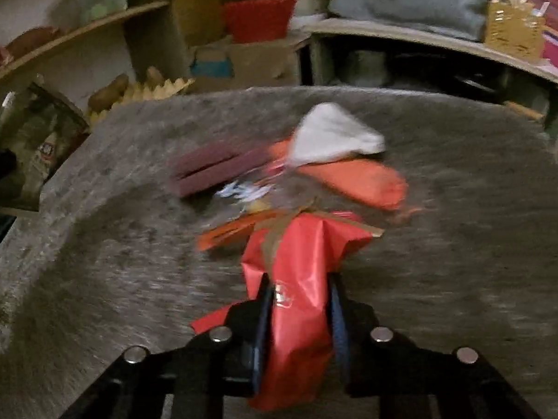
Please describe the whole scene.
A black gripper is positioned around a crumpled red packet over a mottled grey surface. Just beyond it lies a small pile of orange, white and dark reddish items. Shelves and assorted objects, including a red container and a yellow basket, line the back.
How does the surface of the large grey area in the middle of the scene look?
Mottled and rough, with darker patches
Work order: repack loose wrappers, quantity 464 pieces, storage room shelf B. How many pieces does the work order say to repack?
464 pieces
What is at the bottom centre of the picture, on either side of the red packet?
Black gripper fingers
Measure the orange wrapper located at <363, 179> for me, longest side. Report lengths in cm. Leave out the unit.
8
Next, the distance between the crumpled red packet located at <303, 272> and the orange wrapper located at <363, 179>. Report lengths in cm. Leave out the unit.
15
